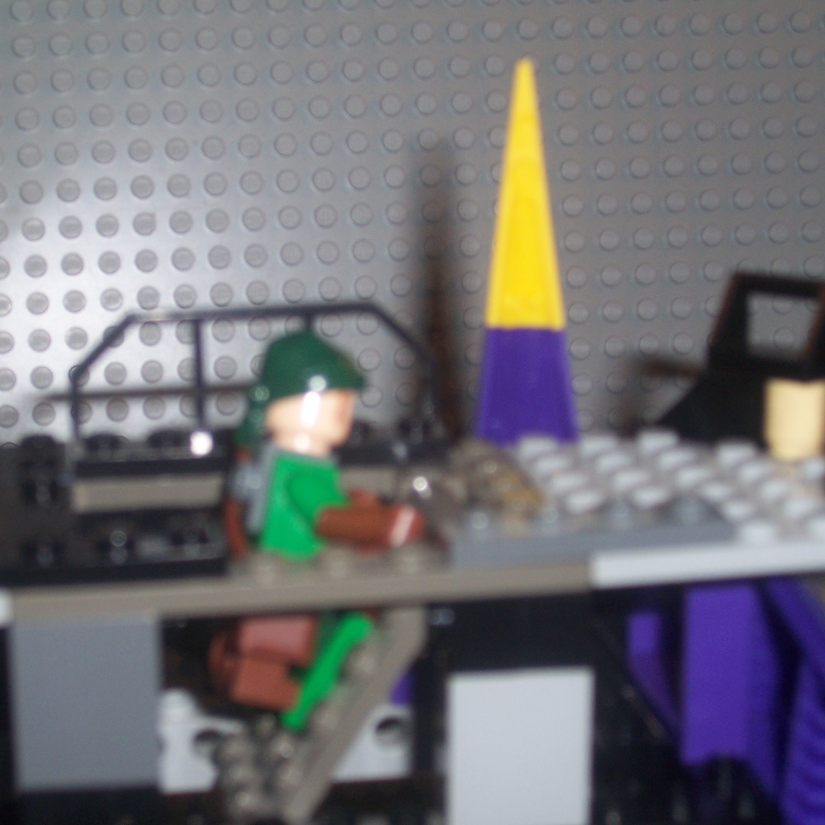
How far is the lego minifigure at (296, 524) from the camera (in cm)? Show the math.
Edge pixels: (351, 360), (286, 728)
Real span ~ 4.4 cm
Span in pixels = sqrt((351 - 286)**2 + (728 - 360)**2) = 374 px
Focal length ~ 2090 px
Depth = focal length * real span / span in pixels = 2090 * 4.4 / 374 = 24.6 cm
